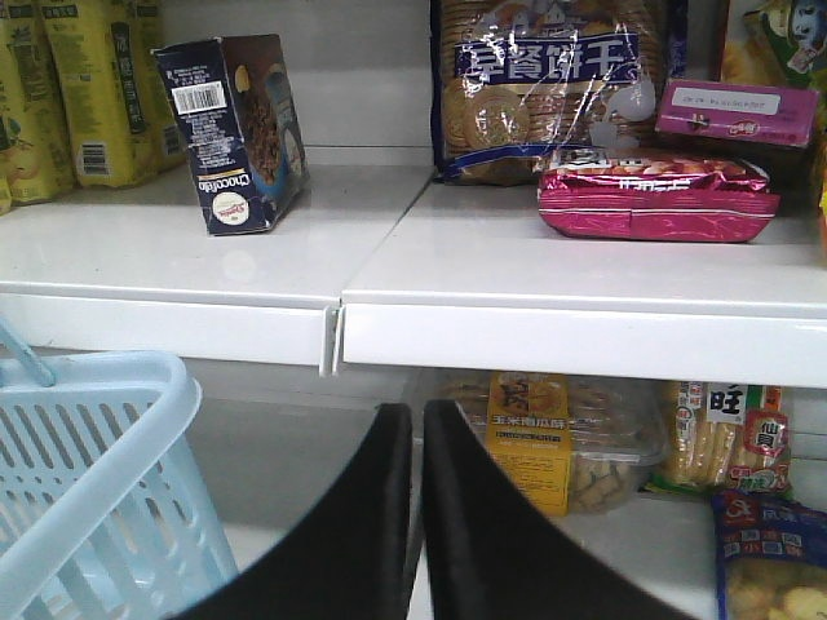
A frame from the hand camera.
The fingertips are 4.5 centimetres off the shelf.
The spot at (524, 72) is 8.6 centimetres above the shelf.
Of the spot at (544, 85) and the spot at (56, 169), the spot at (56, 169) is lower.
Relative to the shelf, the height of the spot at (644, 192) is 3.1 centimetres.
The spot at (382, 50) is 10.7 centimetres above the shelf.
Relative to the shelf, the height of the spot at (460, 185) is 0.0 centimetres.
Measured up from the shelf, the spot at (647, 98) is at 6.3 centimetres.
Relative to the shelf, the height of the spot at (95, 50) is 12.0 centimetres.
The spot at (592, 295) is 0.0 centimetres above the shelf.
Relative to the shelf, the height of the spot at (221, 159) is 5.1 centimetres.
